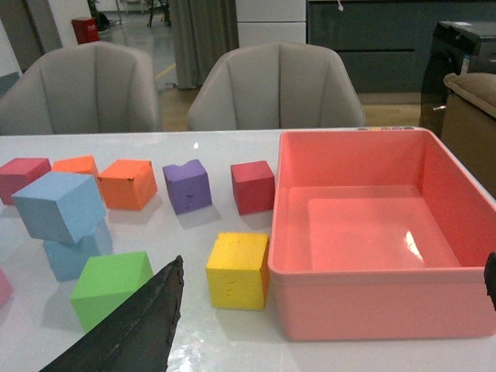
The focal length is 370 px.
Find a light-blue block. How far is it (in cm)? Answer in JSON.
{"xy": [60, 206], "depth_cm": 39.1}
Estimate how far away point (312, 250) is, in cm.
49.8
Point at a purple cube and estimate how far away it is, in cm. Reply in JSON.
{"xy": [188, 185], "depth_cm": 55.9}
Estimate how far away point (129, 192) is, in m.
0.570
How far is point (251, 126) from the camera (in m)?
1.066
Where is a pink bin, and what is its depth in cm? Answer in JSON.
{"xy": [385, 235], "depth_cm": 52.1}
